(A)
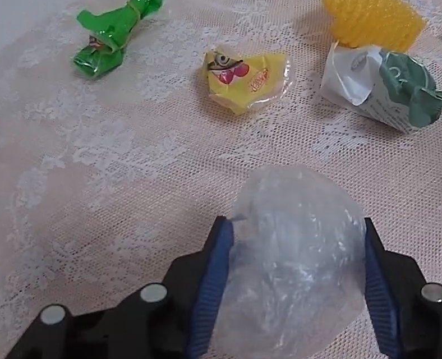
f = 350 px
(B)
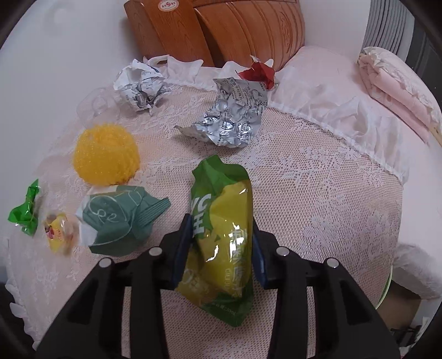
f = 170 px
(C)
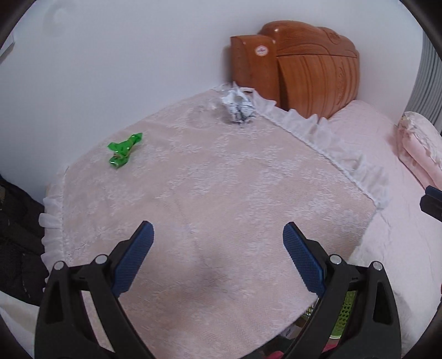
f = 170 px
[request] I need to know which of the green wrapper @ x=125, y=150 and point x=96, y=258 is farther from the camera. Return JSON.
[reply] {"result": "green wrapper @ x=125, y=150"}
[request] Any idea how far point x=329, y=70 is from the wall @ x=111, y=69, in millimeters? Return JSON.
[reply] {"result_mm": 953}
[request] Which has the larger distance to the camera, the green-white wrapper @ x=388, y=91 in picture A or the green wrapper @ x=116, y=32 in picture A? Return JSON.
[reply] {"result": "green wrapper"}
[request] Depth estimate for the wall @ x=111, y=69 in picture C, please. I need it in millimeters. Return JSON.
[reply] {"result_mm": 303}
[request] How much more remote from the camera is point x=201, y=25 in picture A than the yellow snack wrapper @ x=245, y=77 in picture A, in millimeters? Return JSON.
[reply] {"result_mm": 71}
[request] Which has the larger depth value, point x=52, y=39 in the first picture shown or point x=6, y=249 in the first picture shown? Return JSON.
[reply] {"result": "point x=52, y=39 in the first picture shown"}
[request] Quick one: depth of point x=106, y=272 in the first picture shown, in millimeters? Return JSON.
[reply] {"result_mm": 210}
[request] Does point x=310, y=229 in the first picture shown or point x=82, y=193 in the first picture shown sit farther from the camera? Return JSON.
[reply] {"result": "point x=82, y=193 in the first picture shown"}
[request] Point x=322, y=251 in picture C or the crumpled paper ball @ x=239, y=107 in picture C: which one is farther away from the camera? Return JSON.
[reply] {"result": "crumpled paper ball @ x=239, y=107 in picture C"}
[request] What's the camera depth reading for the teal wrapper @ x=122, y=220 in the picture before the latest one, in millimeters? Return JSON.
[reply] {"result_mm": 108}
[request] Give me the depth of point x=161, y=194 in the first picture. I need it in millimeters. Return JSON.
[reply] {"result_mm": 226}
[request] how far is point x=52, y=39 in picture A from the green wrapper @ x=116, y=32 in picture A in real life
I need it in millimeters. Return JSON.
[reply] {"result_mm": 123}
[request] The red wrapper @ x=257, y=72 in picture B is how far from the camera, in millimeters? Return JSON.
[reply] {"result_mm": 170}
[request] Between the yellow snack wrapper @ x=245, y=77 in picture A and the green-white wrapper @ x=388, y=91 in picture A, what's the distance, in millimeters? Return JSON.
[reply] {"result_mm": 93}
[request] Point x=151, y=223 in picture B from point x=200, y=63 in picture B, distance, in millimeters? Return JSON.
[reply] {"result_mm": 288}
